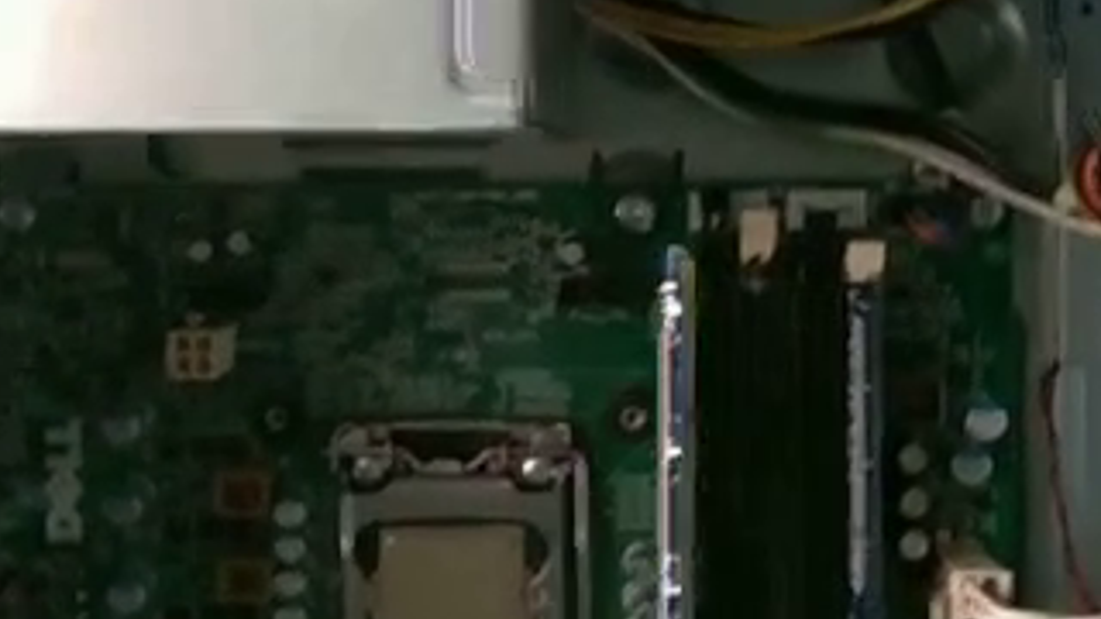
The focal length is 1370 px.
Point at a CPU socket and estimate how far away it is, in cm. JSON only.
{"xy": [466, 576], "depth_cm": 28.2}
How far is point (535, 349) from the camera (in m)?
0.287
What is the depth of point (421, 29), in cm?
14.4
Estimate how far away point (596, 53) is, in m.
0.295
